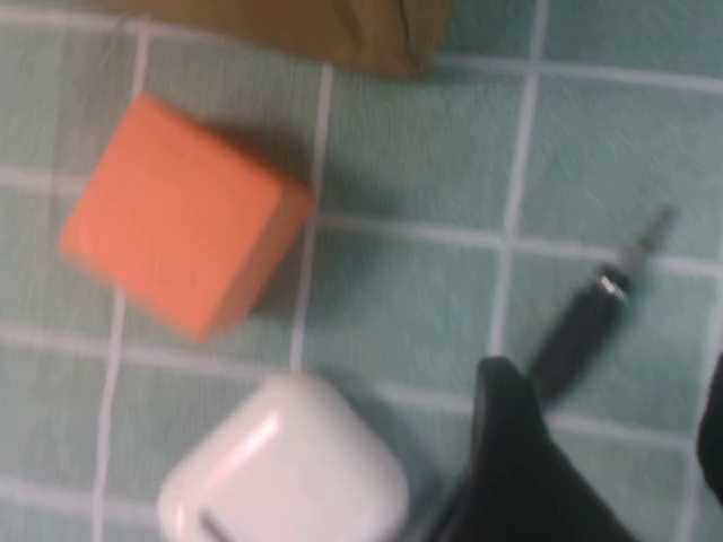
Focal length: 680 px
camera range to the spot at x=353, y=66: 16.4 centimetres
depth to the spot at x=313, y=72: 16.7 centimetres
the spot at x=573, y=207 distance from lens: 16.2 centimetres
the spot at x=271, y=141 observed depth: 16.9 centimetres
